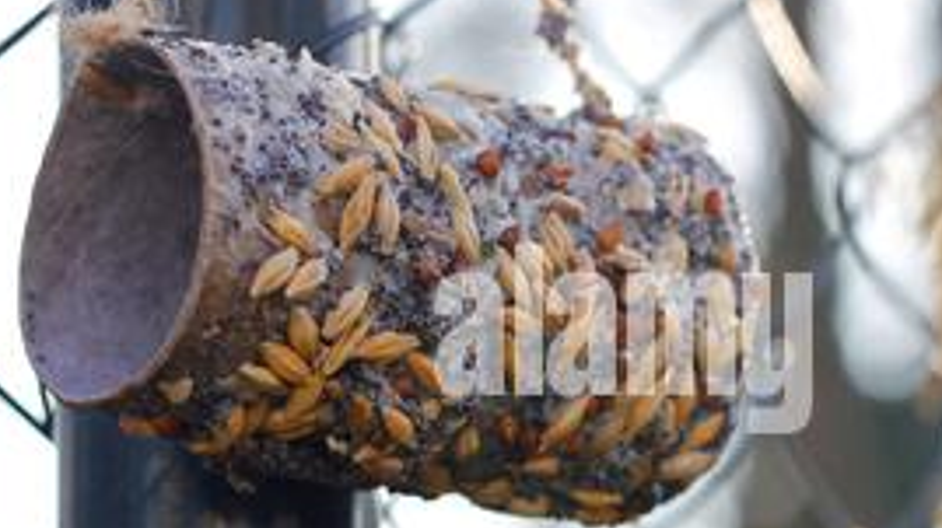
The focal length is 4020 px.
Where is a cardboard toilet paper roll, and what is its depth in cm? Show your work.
Pixel: (344, 267)
Edge pixels: (36, 211), (730, 351)
Size in pixels = √((730 − 36)² + (351 − 211)²) = 708 px
Physical size ≈ 9.3 cm
Depth = focal length × physical size / size in pixels = 4020 × 9.3 / 708 = 52.8 cm
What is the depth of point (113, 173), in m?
0.535
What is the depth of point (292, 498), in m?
0.552
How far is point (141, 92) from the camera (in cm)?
53.0
